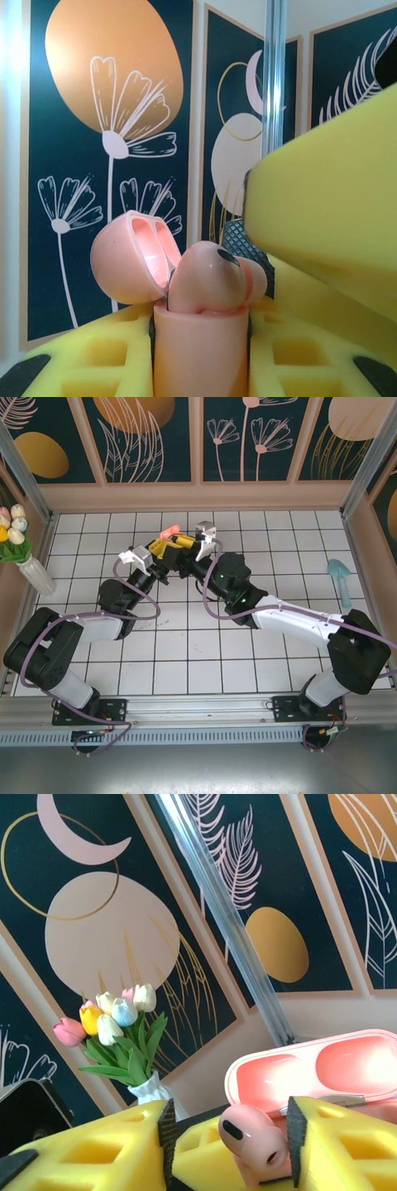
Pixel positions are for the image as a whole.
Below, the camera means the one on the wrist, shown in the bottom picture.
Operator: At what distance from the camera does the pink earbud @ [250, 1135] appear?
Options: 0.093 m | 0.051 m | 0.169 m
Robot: 0.093 m
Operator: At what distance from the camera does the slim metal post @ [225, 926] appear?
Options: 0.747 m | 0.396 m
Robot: 0.747 m
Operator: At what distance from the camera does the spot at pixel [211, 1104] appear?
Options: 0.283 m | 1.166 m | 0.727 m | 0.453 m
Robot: 0.727 m
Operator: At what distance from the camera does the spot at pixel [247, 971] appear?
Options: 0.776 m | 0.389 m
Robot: 0.776 m
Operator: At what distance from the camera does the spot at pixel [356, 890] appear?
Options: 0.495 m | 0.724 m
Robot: 0.495 m
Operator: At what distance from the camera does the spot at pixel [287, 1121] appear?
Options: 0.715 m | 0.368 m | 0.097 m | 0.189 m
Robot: 0.097 m
